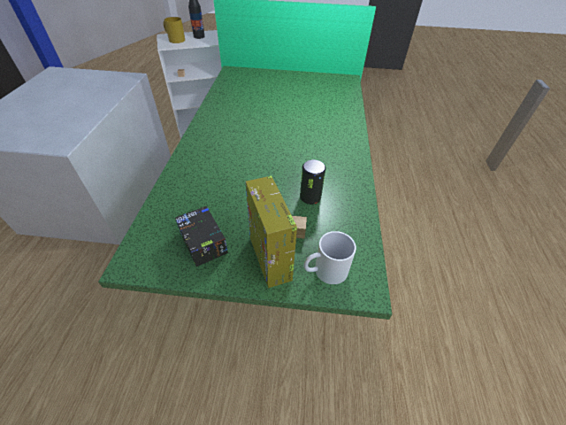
the can at (312, 181) depth (from camera) ... 87.0 centimetres
the box at (202, 235) depth (from camera) ... 77.0 centimetres
the mug at (336, 250) depth (from camera) ... 78.7 centimetres
the point at (80, 362) compared to the point at (187, 193), nearer ... The point at (187, 193)
the point at (312, 240) distance from viewpoint ... 84.8 centimetres
far object the point at (444, 232) vs the point at (316, 195) ... The point at (444, 232)
